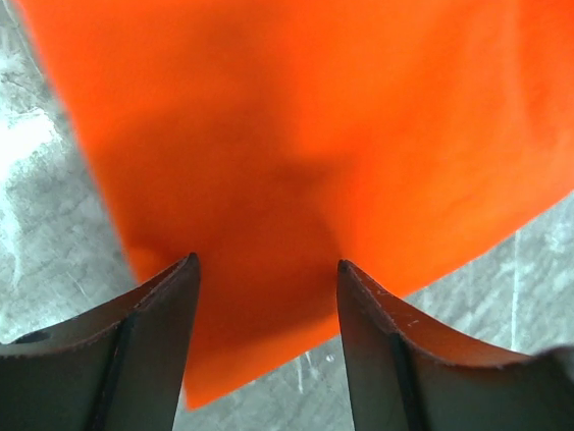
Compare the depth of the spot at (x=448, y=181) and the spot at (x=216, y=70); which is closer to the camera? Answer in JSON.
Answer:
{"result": "spot at (x=216, y=70)"}
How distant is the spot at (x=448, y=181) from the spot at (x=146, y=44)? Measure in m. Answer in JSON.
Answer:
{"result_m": 0.142}
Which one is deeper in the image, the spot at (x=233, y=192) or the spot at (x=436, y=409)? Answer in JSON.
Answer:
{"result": "spot at (x=233, y=192)"}
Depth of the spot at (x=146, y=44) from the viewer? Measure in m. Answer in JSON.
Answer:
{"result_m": 0.132}
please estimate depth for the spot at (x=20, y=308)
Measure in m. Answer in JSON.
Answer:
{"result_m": 0.142}
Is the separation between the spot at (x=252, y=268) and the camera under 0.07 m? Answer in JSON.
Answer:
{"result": false}
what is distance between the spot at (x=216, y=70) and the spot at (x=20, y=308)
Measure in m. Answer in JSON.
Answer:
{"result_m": 0.111}
